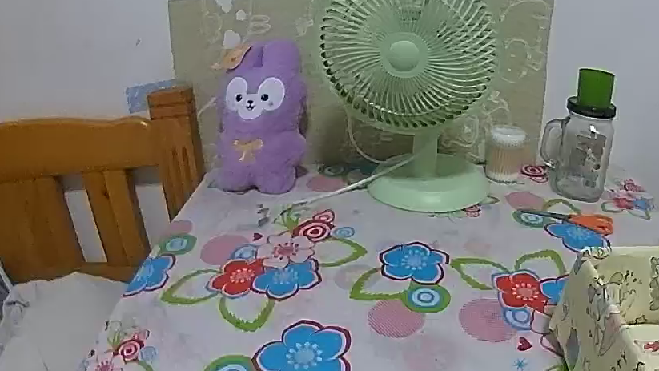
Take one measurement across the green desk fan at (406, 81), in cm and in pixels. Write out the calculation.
True size ~ 18.8 cm
Edges: (325, 76), (488, 88)
Size in pixels = sqrt((488 - 325)**2 + (88 - 76)**2) = 163 px
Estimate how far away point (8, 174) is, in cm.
70.8
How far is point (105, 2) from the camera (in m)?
0.615
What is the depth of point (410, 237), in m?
0.582
